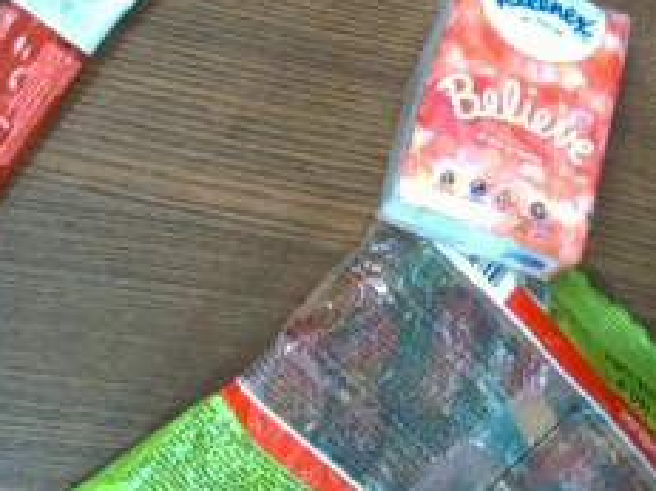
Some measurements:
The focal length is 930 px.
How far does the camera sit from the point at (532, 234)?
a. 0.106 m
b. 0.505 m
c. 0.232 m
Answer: c
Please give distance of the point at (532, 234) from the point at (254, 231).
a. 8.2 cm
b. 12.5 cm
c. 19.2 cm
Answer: a
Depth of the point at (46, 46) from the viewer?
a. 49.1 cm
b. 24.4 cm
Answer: b
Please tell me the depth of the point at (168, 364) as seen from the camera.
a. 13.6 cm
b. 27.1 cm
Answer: b
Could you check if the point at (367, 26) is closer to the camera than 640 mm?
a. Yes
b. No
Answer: a
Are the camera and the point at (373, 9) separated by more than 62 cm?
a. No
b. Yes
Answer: a
